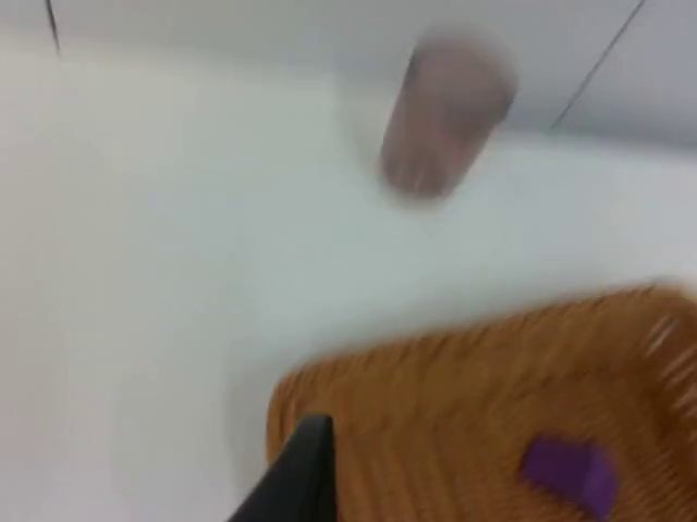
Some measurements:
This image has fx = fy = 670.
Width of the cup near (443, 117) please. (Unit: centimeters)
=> 6.9 cm.
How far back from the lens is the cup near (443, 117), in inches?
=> 17.1 in.
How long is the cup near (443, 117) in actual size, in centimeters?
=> 11.8 cm.
